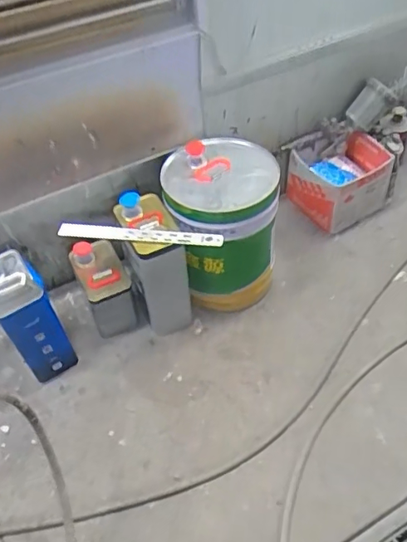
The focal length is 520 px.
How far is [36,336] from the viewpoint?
1.128 m

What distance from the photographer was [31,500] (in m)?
1.075

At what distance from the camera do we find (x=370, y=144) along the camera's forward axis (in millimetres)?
1503

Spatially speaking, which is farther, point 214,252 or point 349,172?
point 349,172

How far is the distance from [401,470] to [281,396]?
29.4 cm

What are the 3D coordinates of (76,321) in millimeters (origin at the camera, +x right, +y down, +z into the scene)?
(-329, 132, 1375)

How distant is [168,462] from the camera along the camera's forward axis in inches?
43.78

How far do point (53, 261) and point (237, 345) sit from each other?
539mm

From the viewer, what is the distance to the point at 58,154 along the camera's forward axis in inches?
45.91

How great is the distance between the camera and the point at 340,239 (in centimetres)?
147.8

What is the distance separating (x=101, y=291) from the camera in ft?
4.068

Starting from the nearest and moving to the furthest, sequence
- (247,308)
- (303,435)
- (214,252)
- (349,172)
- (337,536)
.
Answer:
1. (337,536)
2. (303,435)
3. (214,252)
4. (247,308)
5. (349,172)

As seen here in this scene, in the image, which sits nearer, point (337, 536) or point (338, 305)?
point (337, 536)

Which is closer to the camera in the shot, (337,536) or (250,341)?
(337,536)

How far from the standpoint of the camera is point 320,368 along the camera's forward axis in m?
1.246

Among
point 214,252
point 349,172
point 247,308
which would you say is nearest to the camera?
point 214,252

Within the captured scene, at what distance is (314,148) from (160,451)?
0.949 metres

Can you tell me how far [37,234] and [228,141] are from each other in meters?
0.538

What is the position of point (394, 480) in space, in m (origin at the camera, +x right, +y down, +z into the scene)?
(0.391, 0.431, 1.043)

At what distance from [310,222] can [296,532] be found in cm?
89.1

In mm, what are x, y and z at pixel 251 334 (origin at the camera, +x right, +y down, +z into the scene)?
(121, 162, 1314)

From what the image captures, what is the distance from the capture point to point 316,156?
155.4cm

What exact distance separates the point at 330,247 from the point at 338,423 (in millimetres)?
545
